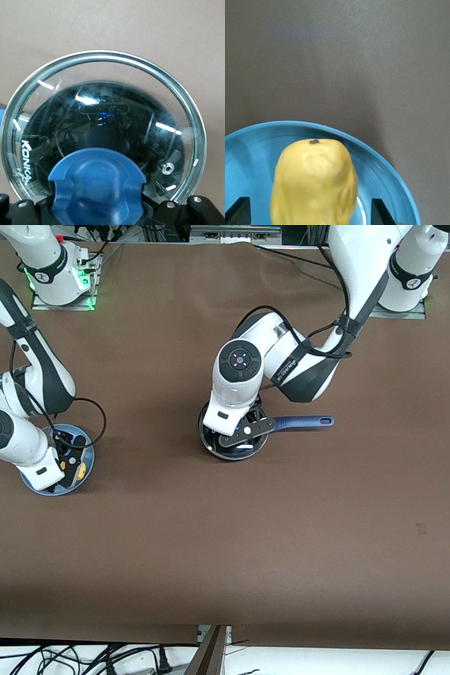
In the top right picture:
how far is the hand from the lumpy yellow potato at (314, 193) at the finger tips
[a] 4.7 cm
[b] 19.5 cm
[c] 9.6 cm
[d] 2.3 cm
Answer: [a]
